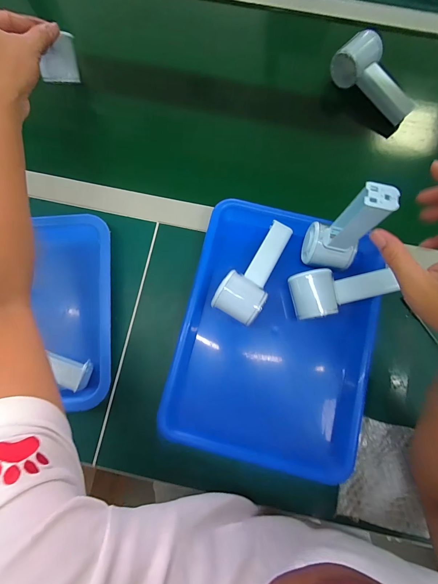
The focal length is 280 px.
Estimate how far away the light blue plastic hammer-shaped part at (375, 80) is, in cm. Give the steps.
Opposite edges: (352, 37), (397, 127)
Physical span ≈ 16.0 cm
Apparent span = √((397 - 352)² + (127 - 37)²) = 101 px
Distance = focal length × physical span / apparent span = 280 × 16.0 / 101 = 44.4 cm
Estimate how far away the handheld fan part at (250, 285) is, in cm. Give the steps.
Opposite edges: (281, 223), (230, 316)
Physical span ≈ 14.5 cm
Apparent span = √((281 - 230)² + (316 - 223)²) = 106 px
Distance = focal length × physical span / apparent span = 280 × 14.5 / 106 = 38.3 cm
